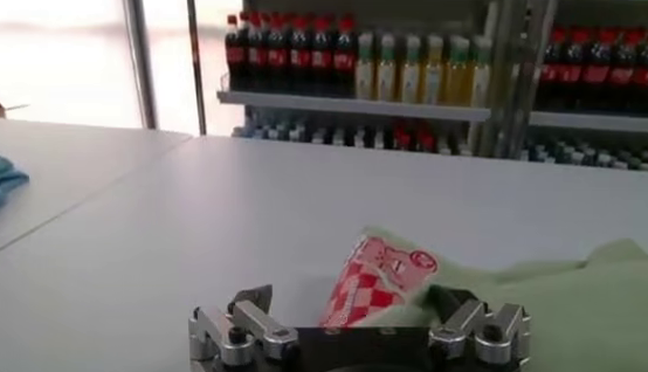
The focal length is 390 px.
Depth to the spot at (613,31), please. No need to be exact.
roughly 1206 mm
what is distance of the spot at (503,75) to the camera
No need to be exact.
roughly 1128 mm
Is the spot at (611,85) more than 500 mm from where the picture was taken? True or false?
true
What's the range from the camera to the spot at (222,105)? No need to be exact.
roughly 1852 mm
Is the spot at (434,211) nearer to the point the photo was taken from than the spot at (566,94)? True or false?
true
